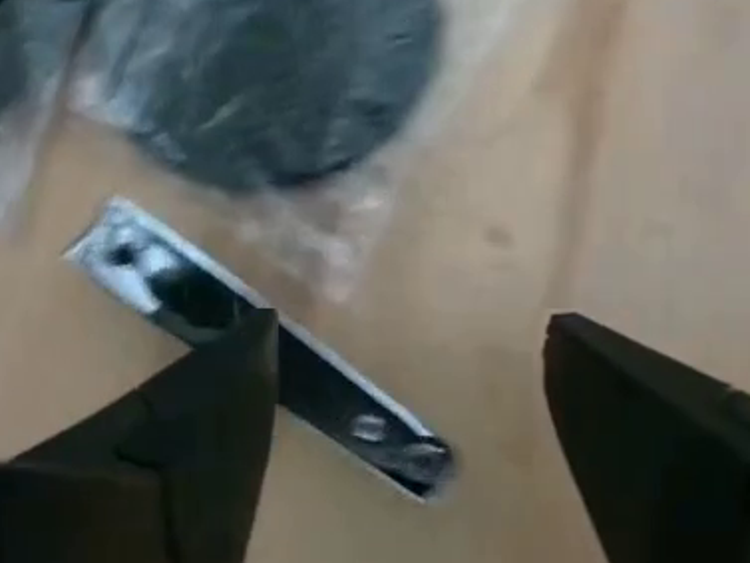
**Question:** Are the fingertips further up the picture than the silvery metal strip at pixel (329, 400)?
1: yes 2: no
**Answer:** 1

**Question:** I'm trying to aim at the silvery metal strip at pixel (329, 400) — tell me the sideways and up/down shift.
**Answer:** 1.4cm left, 1.9cm down

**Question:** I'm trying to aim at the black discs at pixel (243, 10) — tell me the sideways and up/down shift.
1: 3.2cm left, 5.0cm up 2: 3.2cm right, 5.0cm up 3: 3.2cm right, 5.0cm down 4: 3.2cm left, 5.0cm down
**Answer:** 1

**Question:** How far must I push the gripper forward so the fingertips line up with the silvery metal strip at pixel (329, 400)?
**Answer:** 0.8cm

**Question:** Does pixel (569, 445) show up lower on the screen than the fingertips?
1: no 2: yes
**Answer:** 2

